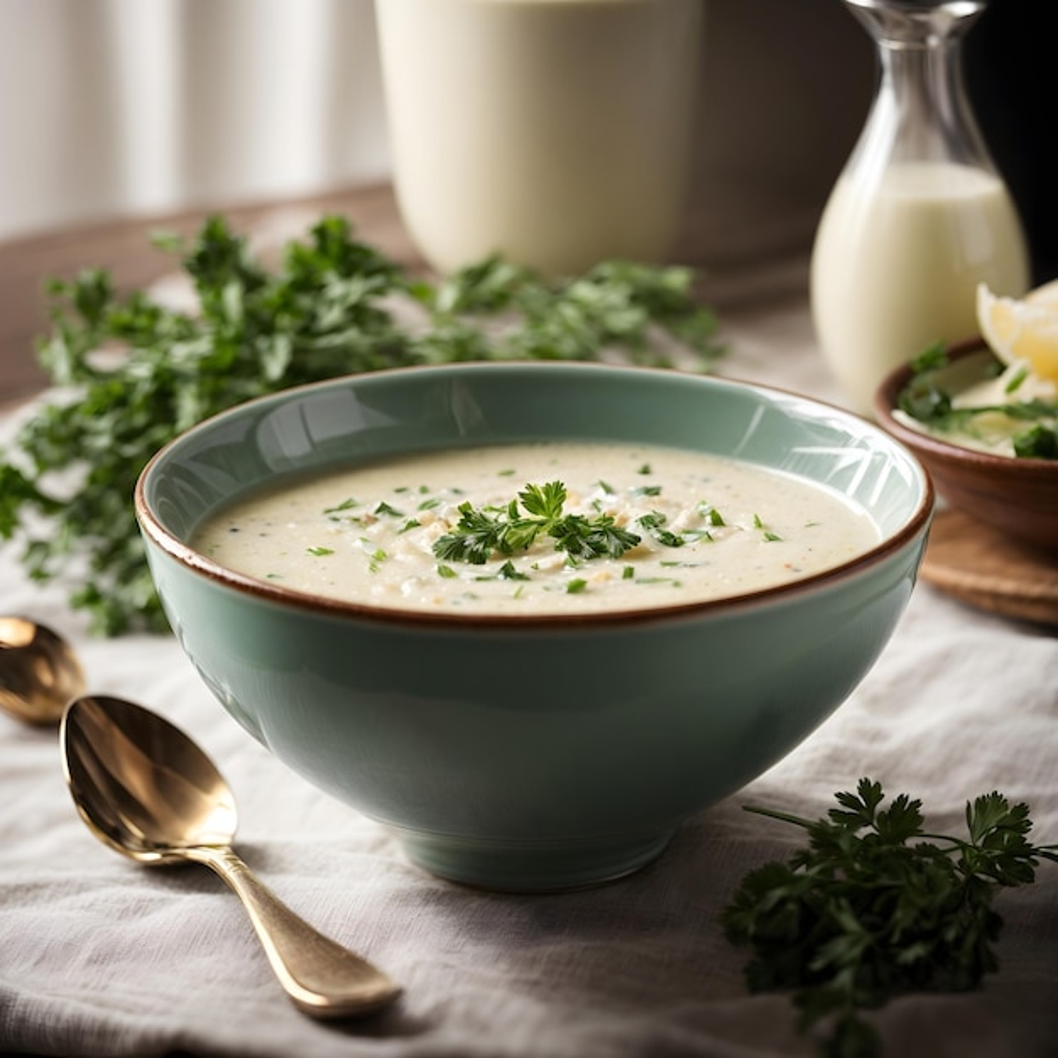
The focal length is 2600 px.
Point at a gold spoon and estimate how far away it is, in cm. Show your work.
Position in the image: (198, 827)
Edge pixels: (70, 705), (367, 1013)
Size in pixels = sqrt((367 - 70)^2 + (1013 - 705)^2) = 428 px
Actual size: about 9.5 cm
Distance = focal length * actual size / size in pixels = 2600 * 9.5 / 428 = 57.7 cm
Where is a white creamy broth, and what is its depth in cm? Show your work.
Position in the image: (599, 484)
Edge pixels: (198, 534), (872, 524)
Size in pixels = sqrt((872 - 198)^2 + (534 - 524)^2) = 674 px
Actual size: about 14.9 cm
Distance = focal length * actual size / size in pixels = 2600 * 14.9 / 674 = 57.5 cm
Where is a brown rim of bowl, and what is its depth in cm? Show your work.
Position in the image: (533, 622)
Edge pixels: (168, 555), (925, 528)
Size in pixels = sqrt((925 - 168)^2 + (555 - 528)^2) = 757 px
Actual size: about 14.6 cm
Distance = focal length * actual size / size in pixels = 2600 * 14.6 / 757 = 50.1 cm
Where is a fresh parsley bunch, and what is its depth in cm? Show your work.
Position in the image: (529, 528)
Edge pixels: (438, 538), (634, 533)
Size in pixels = sqrt((634 - 438)^2 + (538 - 533)^2) = 196 px
Actual size: about 4.2 cm
Distance = focal length * actual size / size in pixels = 2600 * 4.2 / 196 = 55.7 cm
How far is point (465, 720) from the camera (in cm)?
49.7
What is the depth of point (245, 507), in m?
0.597
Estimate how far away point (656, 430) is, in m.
0.635
